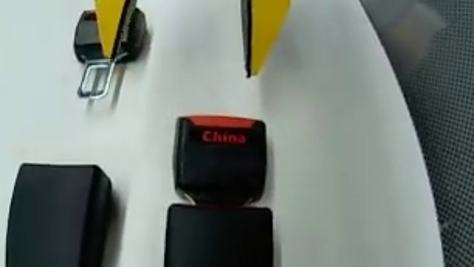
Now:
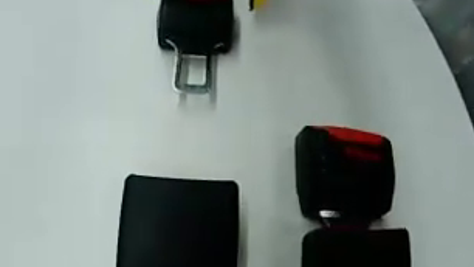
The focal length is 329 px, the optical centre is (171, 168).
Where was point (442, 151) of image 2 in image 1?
[359, 130]
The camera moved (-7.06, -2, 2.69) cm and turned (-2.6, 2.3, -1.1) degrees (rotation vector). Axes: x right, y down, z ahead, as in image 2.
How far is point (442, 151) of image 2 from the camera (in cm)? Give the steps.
Same point in image 1: (359, 130)
Lens distortion: too large to triangulate
Estimated depth ≈ 17.5 cm
